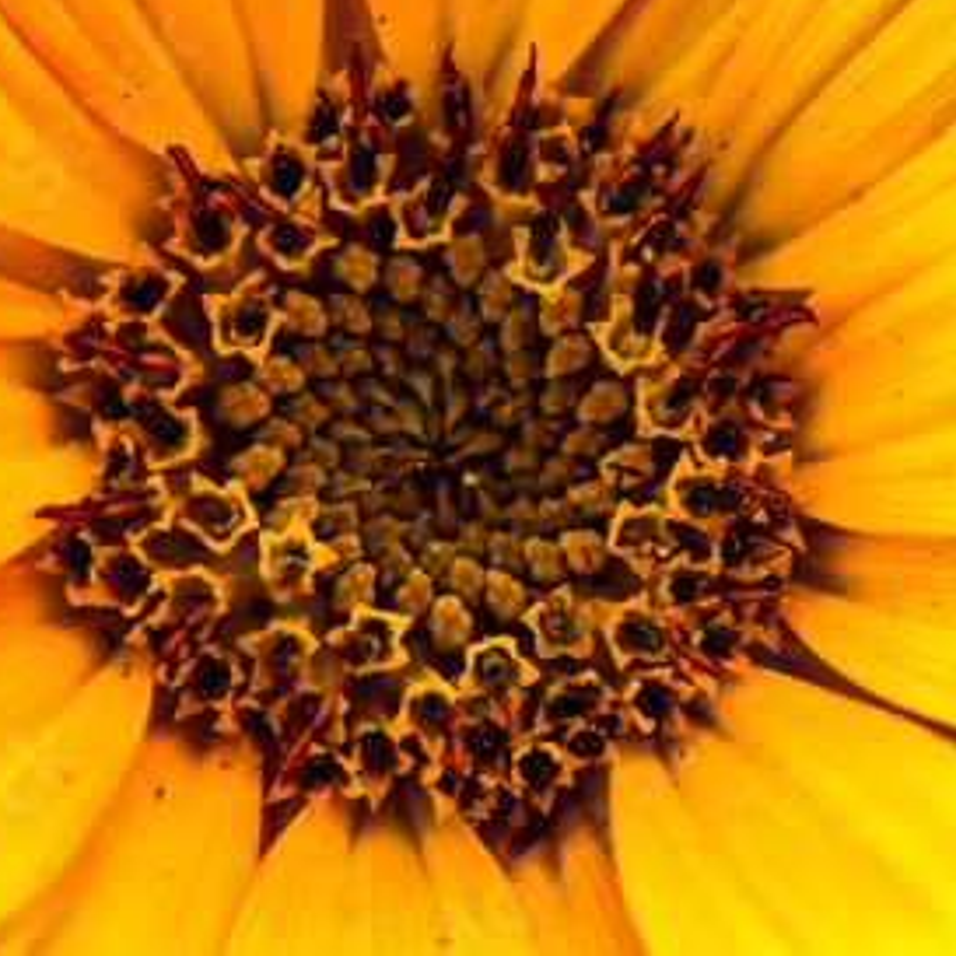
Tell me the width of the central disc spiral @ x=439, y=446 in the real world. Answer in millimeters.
I'd put it at 32 millimeters.

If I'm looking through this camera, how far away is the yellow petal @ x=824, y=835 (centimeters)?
I'd estimate 10.5 centimeters.

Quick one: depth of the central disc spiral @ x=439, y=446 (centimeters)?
The camera is 12.1 centimeters from the central disc spiral @ x=439, y=446.

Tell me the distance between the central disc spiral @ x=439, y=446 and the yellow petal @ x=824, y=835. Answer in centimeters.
They're about 2.6 centimeters apart.

